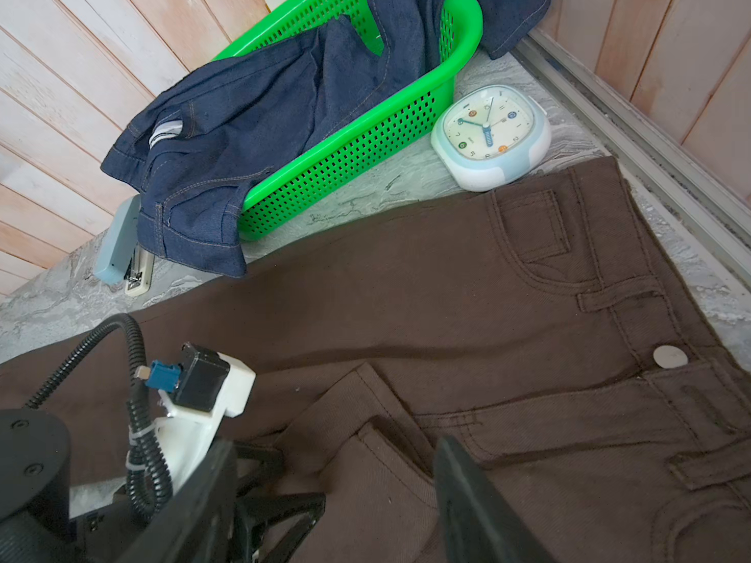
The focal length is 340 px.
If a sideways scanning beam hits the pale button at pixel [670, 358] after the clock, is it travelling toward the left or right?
right
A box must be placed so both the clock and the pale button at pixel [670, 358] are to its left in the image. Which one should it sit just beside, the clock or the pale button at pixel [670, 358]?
the pale button
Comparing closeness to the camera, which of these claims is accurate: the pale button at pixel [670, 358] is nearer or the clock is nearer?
the pale button is nearer
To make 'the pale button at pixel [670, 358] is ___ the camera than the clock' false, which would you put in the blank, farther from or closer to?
farther from
